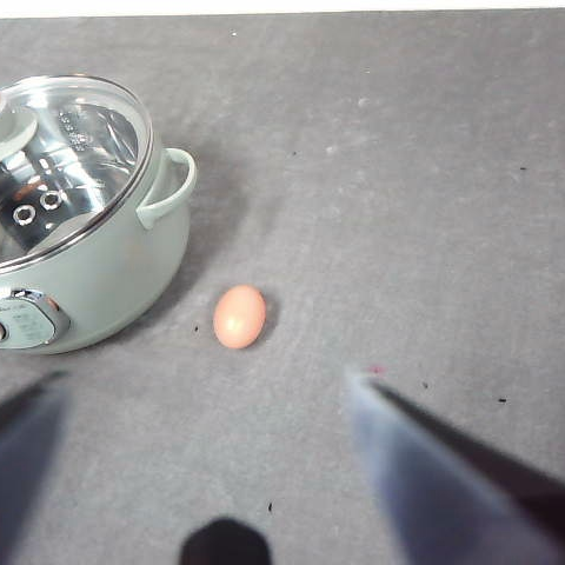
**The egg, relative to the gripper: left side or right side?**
right

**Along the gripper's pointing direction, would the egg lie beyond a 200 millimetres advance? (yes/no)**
yes

